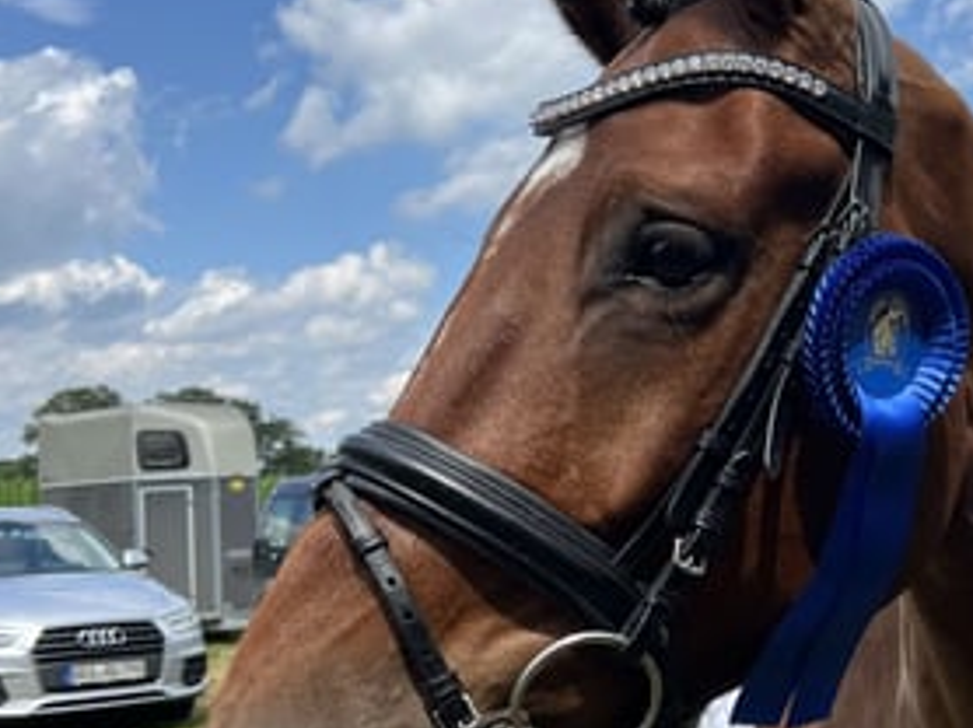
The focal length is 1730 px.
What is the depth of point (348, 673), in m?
0.87
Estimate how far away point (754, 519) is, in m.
0.94
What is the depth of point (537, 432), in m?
0.90
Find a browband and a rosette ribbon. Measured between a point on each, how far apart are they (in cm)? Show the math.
Browband: pixel (754, 75), depth ≈ 96.0 cm
Rosette ribbon: pixel (887, 421), depth ≈ 92.4 cm
Difference across the image ≈ 20.5 cm
Depth difference = 96.0 − 92.4 = 3.6 cm
Straight-line distance = √(difference across the image² + depth difference²) = √(20.5² + 3.6²) = 20.8 cm
